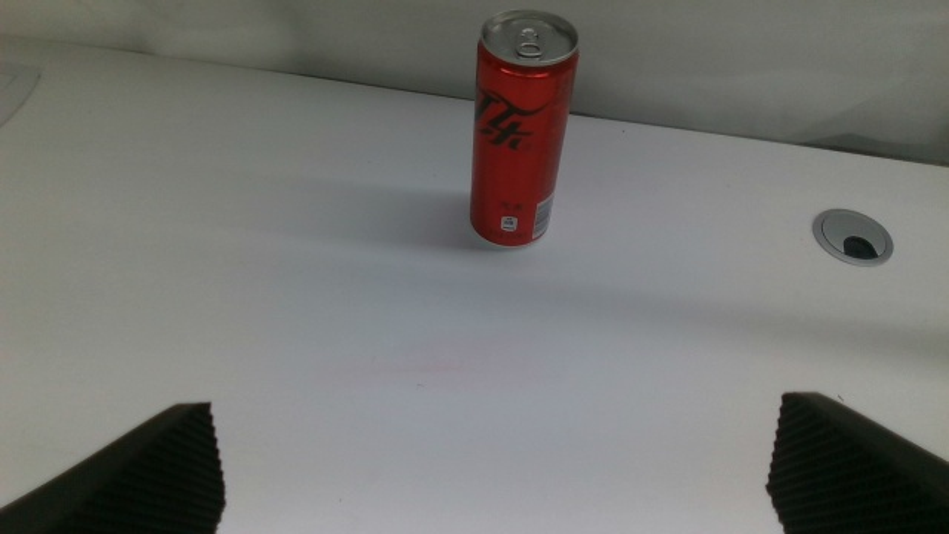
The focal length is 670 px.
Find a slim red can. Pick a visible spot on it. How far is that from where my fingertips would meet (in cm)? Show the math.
Where the fingertips would meet: at (504, 451), depth ≈ 11.9 cm
Slim red can: at (528, 37), depth ≈ 36.9 cm
Forward = object depth - fingertip depth = 36.9 - 11.9 = 25.0 cm
Right of the fingertips ≈ 2.9 cm
Down from the fingertips ≈ -16.0 cm
Straight-line distance = √(forward² + right² + down²) = √(25.0² + 2.9² + (-16.0)²) = 29.8 cm
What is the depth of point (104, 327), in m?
0.41
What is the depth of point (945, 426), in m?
0.40
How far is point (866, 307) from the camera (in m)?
0.45
